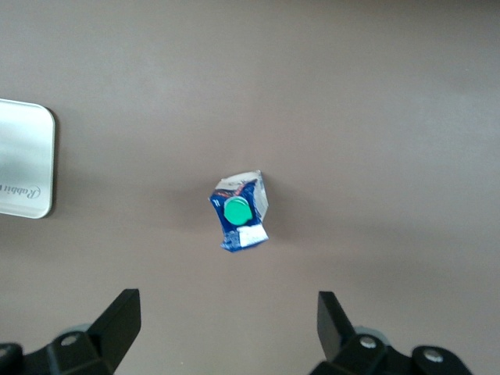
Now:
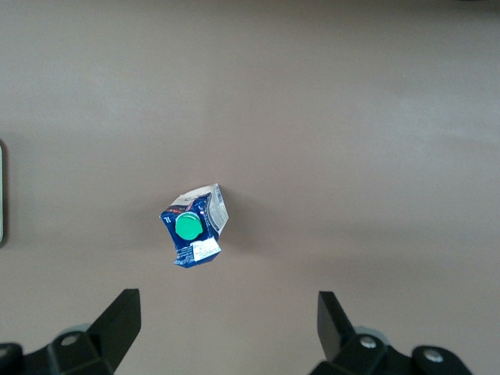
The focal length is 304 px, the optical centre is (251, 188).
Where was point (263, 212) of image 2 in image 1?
[304, 202]
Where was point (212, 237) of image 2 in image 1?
[260, 224]
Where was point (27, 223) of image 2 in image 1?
[74, 195]
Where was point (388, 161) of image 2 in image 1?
[440, 159]
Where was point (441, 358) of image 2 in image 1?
on the gripper
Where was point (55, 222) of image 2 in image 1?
[99, 196]
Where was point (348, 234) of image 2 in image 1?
[389, 232]
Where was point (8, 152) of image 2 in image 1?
[60, 125]
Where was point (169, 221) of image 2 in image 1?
[218, 204]
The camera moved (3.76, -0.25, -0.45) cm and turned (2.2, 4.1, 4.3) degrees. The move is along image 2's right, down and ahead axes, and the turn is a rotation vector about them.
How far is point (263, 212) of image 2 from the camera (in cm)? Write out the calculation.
In image 1: (304, 202)
Lens distortion: small
Without the rotation = (304, 202) rotated by (-2.2, -4.1, -4.3) degrees = (283, 210)
Disparity in x = 283 − 263 = 20 px
Pixels from centre = 283 − 251 = 32 px
Depth = (focal length × move right − pixels from centre × move ahead) ÷ disparity = (304 × 3.76 − 32 × (-0.45)) ÷ 20 = (1143.04 − (-14.4)) ÷ 20 = 1157.44 ÷ 20 = 57.9 cm
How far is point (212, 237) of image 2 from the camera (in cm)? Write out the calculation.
In image 1: (260, 224)
Lens distortion: small
Without the rotation = (260, 224) rotated by (-2.2, -4.1, -4.3) degrees = (241, 236)
Disparity in x = 241 − 212 = 29 px
Pixels from centre = 241 − 251 = -10 px
Depth = (focal length × move right − pixels from centre × move ahead) ÷ disparity = (304 × 3.76 − (-10) × (-0.45)) ÷ 29 = (1143.04 − 4.5) ÷ 29 = 1138.54 ÷ 29 = 39.3 cm
